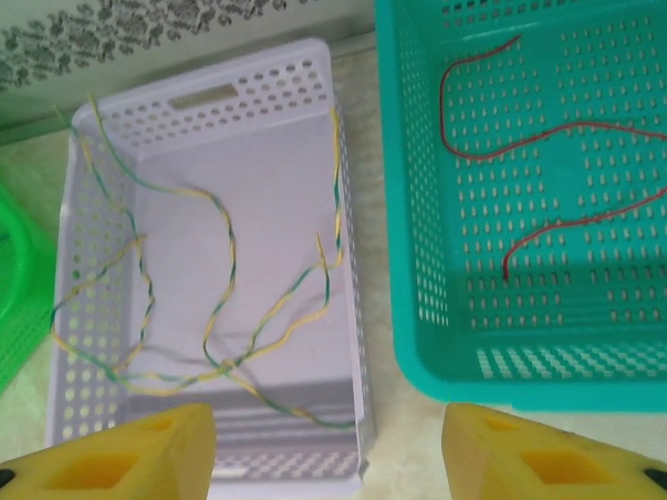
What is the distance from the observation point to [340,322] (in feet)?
1.22

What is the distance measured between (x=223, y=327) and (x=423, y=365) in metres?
0.21

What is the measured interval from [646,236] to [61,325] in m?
0.47

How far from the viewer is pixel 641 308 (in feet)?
1.04

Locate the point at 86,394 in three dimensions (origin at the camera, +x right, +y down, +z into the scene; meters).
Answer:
(-0.212, 0.124, 0.364)

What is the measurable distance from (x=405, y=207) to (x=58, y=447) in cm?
23.4

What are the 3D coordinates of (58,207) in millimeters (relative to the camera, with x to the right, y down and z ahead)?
(-320, -50, 498)

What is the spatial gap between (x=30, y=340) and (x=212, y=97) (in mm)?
300

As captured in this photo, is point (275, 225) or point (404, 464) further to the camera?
point (275, 225)

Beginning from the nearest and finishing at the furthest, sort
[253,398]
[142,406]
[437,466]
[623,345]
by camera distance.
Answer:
[623,345], [437,466], [253,398], [142,406]

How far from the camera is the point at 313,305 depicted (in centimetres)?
38.2

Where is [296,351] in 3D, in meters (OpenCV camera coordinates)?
(-0.032, 0.088, 0.376)

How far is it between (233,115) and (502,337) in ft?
1.04

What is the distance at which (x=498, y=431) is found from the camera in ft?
0.25

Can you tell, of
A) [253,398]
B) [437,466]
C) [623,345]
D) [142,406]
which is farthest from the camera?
[142,406]

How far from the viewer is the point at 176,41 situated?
1.524 ft

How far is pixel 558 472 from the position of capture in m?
0.07

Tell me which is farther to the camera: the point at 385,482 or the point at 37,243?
the point at 37,243

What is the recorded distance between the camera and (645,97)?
352mm

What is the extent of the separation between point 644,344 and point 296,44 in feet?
1.12

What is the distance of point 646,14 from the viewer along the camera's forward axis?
0.37 metres

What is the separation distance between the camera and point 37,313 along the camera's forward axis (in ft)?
1.33

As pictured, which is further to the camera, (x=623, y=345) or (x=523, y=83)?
(x=523, y=83)
